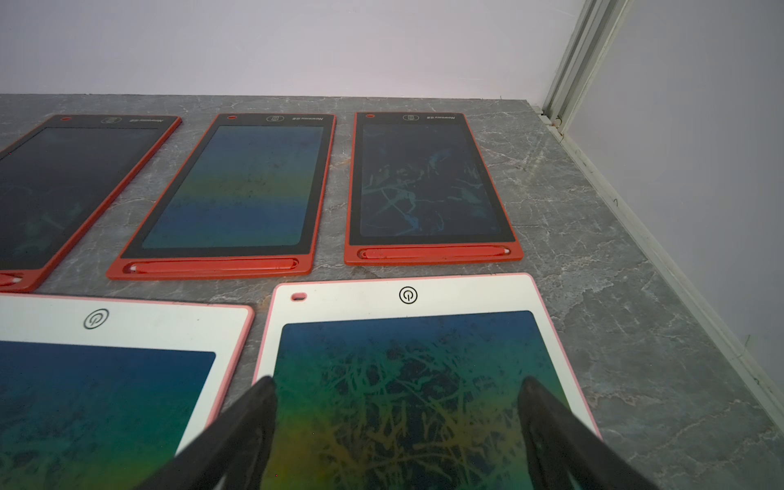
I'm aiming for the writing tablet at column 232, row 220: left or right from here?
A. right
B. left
B
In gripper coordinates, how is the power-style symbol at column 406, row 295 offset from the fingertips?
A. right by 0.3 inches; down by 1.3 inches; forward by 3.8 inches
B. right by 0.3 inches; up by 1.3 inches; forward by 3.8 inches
A
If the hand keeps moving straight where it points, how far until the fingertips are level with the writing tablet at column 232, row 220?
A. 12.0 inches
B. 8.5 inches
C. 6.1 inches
C
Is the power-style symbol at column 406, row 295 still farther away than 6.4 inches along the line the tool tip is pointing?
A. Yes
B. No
B
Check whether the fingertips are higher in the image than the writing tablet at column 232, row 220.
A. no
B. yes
A
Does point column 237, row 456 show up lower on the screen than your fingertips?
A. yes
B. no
A
